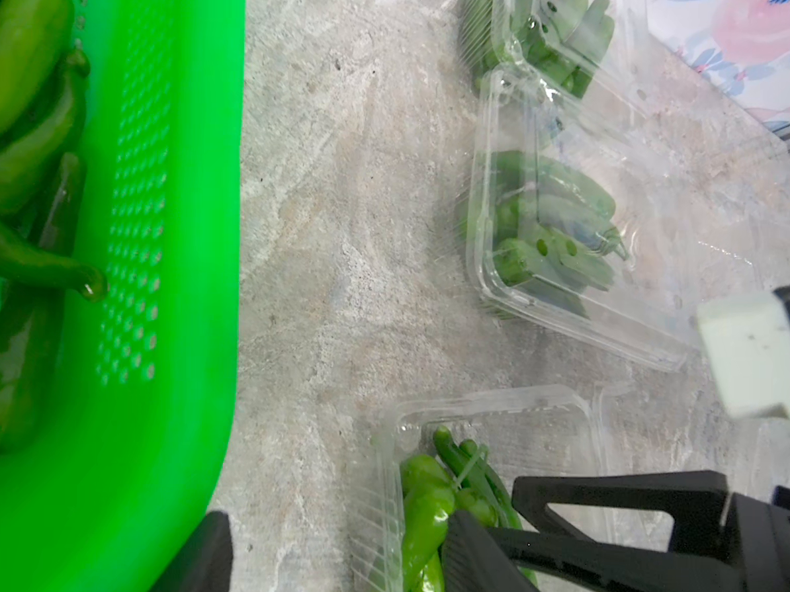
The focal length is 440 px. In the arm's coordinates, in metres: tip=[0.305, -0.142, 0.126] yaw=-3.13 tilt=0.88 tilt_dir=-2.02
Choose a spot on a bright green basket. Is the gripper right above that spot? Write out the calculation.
Bright green basket: pixel (92, 524)
Where the gripper would land: (218, 472)
Error right in the image ≈ -0.047 m
Error up in the image ≈ 0.000 m
Image right, in the arm's axes = (cos(yaw), sin(yaw)) = (cos(-3.13), sin(-3.13)) = (-1.000, -0.012)
Image up, in the arm's axes = (-sin(yaw), cos(yaw)) = (0.012, -1.000)
Move = error right · image right + error up · image up = -0.047 · (-1.000, -0.012) + 0.000 · (0.012, -1.000) = (0.047, 0.001) m
Target = tip + move = (0.305, -0.142) + (0.047, 0.001) = (0.352, -0.141) m
Distance to move = √(0.047² + 0.001²) = 0.047 m
Lined up (within 0.02 m)? 0.047 ≥ 0.02, so no
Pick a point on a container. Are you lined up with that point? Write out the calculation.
Container: pixel (537, 430)
Where the gripper would land: (218, 472)
Error right in the image ≈ 0.198 m
Error up in the image ≈ 0.013 m
Image right, in the arm's axes = (cos(yaw), sin(yaw)) = (cos(-3.13), sin(-3.13)) = (-1.000, -0.012)
Image up, in the arm's axes = (-sin(yaw), cos(yaw)) = (0.012, -1.000)
Move = error right · image right + error up · image up = 0.198 · (-1.000, -0.012) + 0.013 · (0.012, -1.000) = (-0.198, -0.015) m
Target = tip + move = (0.305, -0.142) + (-0.198, -0.015) = (0.107, -0.157) m
Distance to move = √((-0.198)² + (-0.015)²) = 0.199 m
Lined up (within 0.02 m)? 0.199 ≥ 0.02, so no
